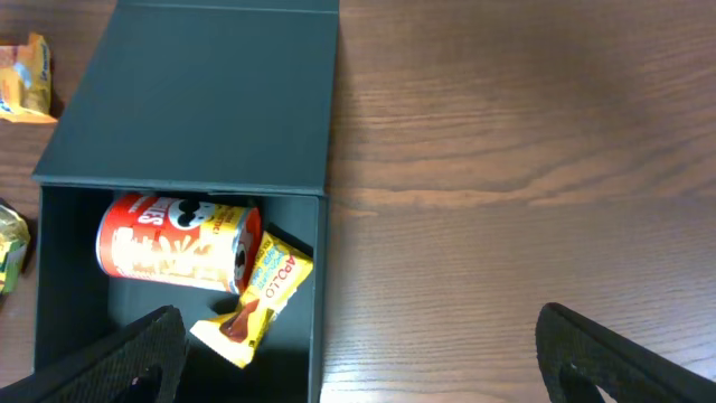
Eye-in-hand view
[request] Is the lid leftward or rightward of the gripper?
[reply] left
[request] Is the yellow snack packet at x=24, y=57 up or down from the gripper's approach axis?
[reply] up
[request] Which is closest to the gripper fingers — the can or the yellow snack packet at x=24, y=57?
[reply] the can
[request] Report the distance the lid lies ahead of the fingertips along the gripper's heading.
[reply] roughly 20.3 cm
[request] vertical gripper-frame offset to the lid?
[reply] up: 1.5 cm
